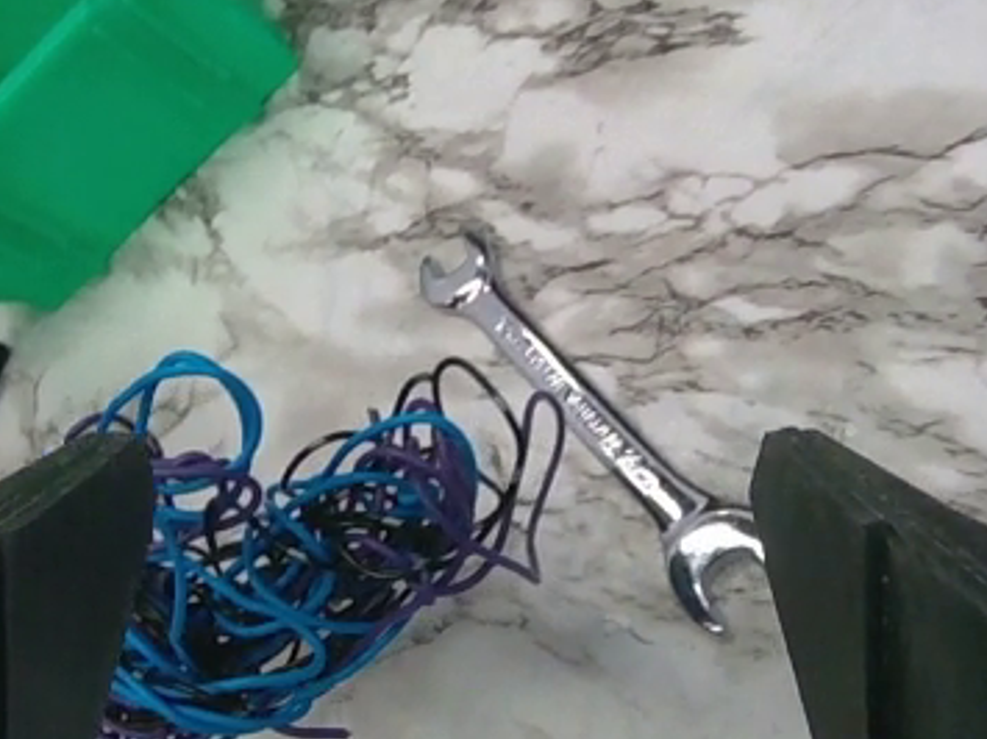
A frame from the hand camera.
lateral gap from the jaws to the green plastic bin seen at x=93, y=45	12.5cm left
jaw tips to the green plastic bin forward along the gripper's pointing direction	22.2cm
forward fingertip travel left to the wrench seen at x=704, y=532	4.1cm
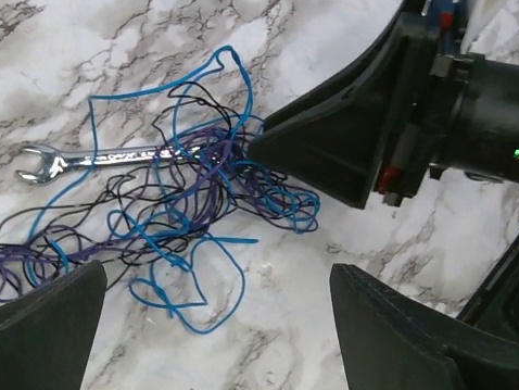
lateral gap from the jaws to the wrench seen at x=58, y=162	10.4cm left
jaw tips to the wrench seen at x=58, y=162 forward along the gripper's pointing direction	11.2cm
